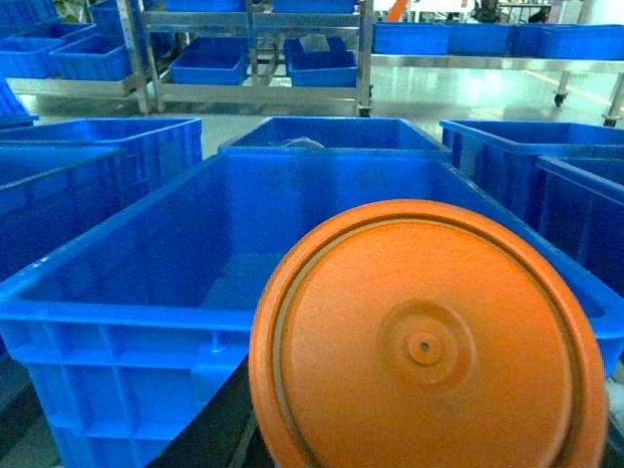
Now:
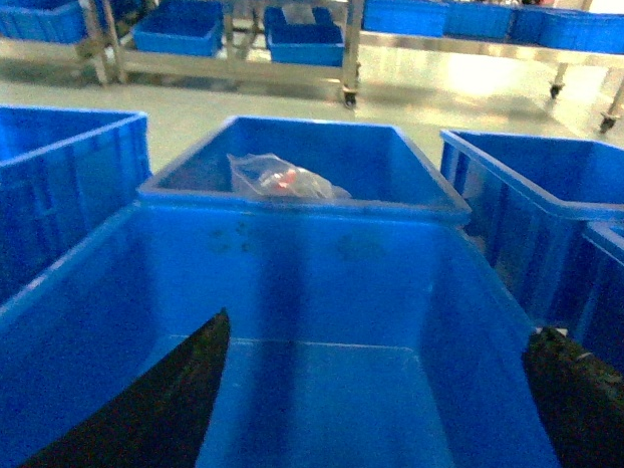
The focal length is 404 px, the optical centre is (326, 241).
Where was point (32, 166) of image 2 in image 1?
[135, 144]
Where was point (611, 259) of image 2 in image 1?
[553, 175]
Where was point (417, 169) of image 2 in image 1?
[417, 139]
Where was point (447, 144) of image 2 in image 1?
[445, 129]
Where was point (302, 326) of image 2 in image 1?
hidden
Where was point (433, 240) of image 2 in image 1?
[426, 170]
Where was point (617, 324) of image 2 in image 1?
[560, 220]
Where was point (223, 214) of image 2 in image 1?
[278, 157]
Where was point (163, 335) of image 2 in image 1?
[234, 253]
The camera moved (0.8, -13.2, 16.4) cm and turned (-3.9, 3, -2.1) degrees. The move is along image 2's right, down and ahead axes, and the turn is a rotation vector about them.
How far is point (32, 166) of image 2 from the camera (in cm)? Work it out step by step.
Same point in image 1: (135, 144)
Lens distortion: small
With the camera's turn undone = (135, 144) rotated by (3.9, -3, 2.1) degrees = (109, 104)
Shift in x = 109 - 32 = 77 px
Pixels from centre = 109 - 326 = -217 px
Depth = (focal length * move right - pixels from centre * move ahead) / shift = (404 * 0.8 - (-217) * 16.4) / 77 = (323.2 - (-3558.8)) / 77 = 3882 / 77 = 50.4 cm
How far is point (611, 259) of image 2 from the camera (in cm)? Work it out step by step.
Same point in image 1: (553, 175)
Lens distortion: small
With the camera's turn undone = (553, 175) rotated by (3.9, -3, 2.1) degrees = (531, 157)
Shift in y = 157 - 259 = -102 px
Pixels from centre = 157 - 241 = -84 px
Depth = (focal length * move down - pixels from centre * move ahead) / shift = (404 * (-13.2) - (-84) * 16.4) / (-102) = (-5332.8 - (-1377.6)) / (-102) = -3955.2 / (-102) = 38.8 cm
